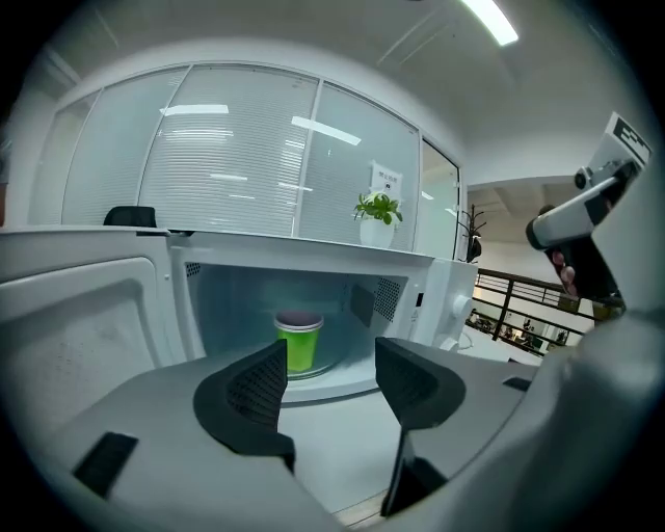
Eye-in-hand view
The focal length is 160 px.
**Question:** What is the depth value of the turntable plate located at (324, 367)? Answer in inches. Number only.
**Answer:** 9.7

**Question:** Tell me how far it is between the green cup located at (298, 344) and the turntable plate located at (324, 367). Answer in inches. Number only.
**Answer:** 3.1

**Question:** From the camera, how far is the green cup located at (298, 344)? Answer in inches. Number only.
**Answer:** 8.3

**Question:** Compare the depth of the surface at (380, 126) and the surface at (437, 230); which is closer to the camera?
**Answer:** surface at (380, 126)

